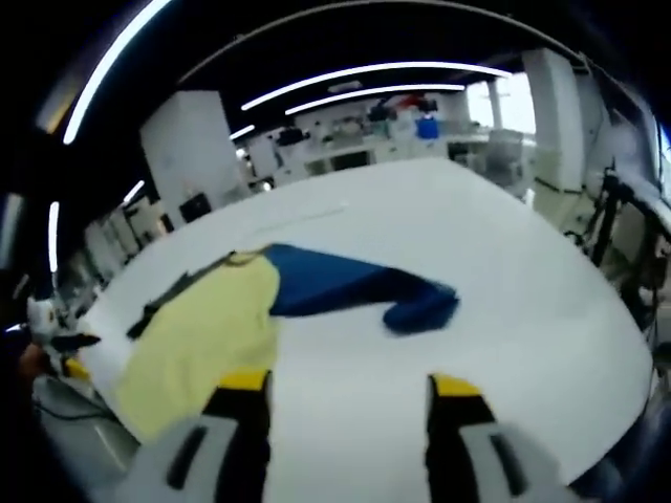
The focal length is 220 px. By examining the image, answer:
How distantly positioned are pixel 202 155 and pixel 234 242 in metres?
2.65

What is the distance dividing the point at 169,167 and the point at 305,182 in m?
2.63

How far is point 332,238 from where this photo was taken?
420mm

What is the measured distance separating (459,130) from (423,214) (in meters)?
4.61

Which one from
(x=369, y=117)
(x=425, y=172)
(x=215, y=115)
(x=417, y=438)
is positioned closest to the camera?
(x=417, y=438)

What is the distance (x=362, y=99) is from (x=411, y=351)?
22.742ft

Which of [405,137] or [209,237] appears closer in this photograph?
[209,237]

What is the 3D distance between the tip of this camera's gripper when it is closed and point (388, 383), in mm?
62

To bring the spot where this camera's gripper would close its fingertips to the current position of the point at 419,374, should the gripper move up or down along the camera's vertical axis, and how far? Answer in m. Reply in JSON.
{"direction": "down", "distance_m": 0.032}

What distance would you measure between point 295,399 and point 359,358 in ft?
0.23

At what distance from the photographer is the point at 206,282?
15.93 inches

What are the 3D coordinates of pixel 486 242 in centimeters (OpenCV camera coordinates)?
(22.1, -4.6, 28.8)

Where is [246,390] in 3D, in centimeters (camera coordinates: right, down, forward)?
(-4.3, 5.2, 8.1)

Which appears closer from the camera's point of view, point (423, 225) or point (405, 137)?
point (423, 225)

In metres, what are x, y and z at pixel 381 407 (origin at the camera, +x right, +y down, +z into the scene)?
(0.029, 0.108, 0.151)

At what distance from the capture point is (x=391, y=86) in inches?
175.24

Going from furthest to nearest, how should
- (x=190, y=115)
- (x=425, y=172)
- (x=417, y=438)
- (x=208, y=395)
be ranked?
(x=190, y=115), (x=425, y=172), (x=208, y=395), (x=417, y=438)

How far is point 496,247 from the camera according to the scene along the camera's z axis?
0.890ft

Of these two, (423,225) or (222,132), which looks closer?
(423,225)

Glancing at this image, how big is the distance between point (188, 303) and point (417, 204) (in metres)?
0.53

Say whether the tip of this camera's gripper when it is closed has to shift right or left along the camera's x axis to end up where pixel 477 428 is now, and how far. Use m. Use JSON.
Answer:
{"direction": "right", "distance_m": 0.040}

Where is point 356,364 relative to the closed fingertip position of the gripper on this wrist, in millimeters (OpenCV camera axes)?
(1, 30, 64)

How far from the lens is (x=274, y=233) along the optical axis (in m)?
0.54

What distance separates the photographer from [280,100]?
4.15 metres

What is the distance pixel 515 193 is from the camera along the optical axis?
7.037 ft

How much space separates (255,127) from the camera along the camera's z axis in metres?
4.40

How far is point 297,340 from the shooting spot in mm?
232
